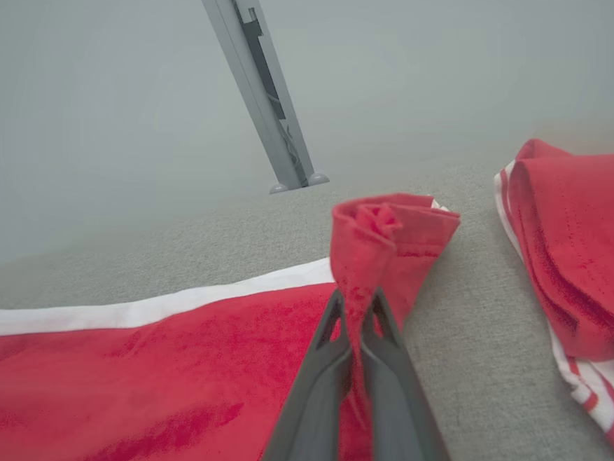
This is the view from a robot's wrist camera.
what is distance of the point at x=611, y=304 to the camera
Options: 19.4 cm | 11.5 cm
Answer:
11.5 cm
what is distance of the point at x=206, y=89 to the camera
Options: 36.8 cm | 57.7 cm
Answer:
57.7 cm
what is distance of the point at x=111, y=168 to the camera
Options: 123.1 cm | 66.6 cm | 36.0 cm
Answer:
66.6 cm
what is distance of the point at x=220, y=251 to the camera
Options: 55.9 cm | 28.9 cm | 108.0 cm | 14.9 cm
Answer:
28.9 cm
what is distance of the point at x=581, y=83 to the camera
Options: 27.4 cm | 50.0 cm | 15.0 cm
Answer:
50.0 cm
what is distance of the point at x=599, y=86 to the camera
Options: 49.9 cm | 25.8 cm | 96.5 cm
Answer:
49.9 cm
